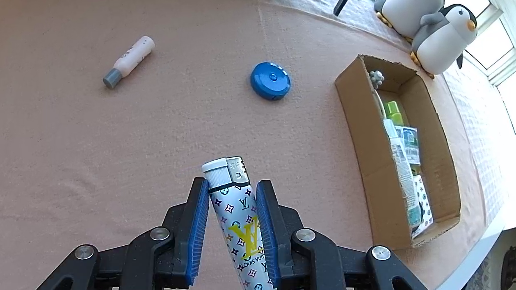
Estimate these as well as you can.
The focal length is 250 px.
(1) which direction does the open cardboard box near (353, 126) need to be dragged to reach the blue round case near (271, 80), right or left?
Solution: left
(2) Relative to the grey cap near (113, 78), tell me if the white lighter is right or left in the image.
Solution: right
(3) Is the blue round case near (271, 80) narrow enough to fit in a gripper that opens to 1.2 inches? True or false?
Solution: false
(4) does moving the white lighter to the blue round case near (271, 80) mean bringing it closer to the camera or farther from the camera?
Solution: farther
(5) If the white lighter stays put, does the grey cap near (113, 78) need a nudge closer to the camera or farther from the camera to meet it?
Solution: closer
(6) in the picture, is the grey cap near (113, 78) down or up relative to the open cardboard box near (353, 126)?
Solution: up
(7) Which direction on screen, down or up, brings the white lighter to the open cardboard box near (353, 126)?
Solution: up
